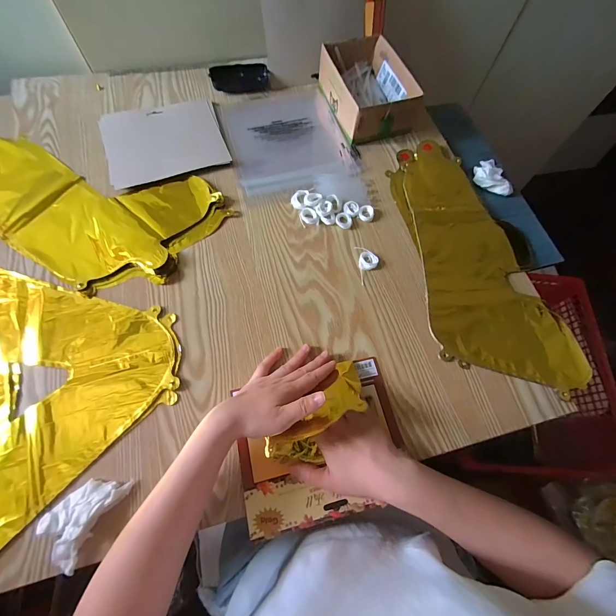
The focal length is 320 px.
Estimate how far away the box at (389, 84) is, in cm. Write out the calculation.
Endpoints: (371, 35), (370, 141)
True span ≈ 19.4 cm
Span in the image = √((371 − 370)² + (141 − 35)²) = 106 px
Distance from the camera = focal length × true span / span in the image = 320 × 19.4 / 106 = 58.6 cm
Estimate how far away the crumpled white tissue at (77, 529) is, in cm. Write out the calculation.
Endpoints: (131, 479), (65, 575)
True span ≈ 12.1 cm
Span in the image = √((131 − 65)² + (575 − 479)²) = 116 px
Distance from the camera = focal length × true span / span in the image = 320 × 12.1 / 116 = 33.4 cm
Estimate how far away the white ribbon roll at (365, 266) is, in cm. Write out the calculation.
Endpoints: (356, 247), (364, 285)
True span ≈ 5.8 cm
Span in the image = √((364 − 356)² + (285 − 247)²) = 39 px
Distance from the camera = focal length × true span / span in the image = 320 × 5.8 / 39 = 47.6 cm
